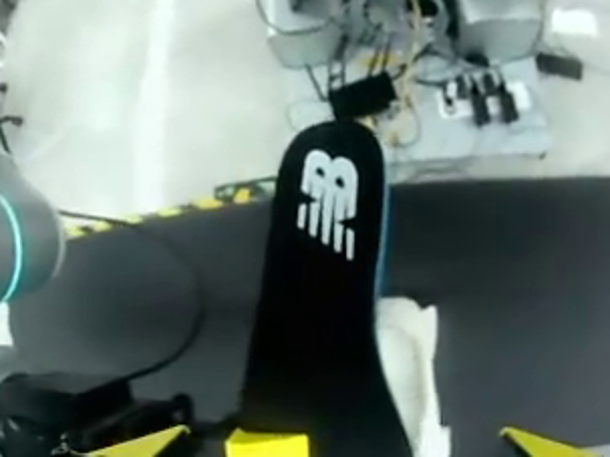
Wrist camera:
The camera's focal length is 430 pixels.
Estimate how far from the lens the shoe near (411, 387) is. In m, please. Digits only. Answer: 0.415
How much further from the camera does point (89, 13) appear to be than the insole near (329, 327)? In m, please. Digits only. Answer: 1.632
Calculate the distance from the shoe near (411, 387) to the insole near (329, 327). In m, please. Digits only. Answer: 0.272
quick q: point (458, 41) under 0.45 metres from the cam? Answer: Nope
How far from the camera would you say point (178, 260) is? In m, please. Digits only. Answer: 0.607
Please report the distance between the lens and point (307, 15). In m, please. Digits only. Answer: 1.070
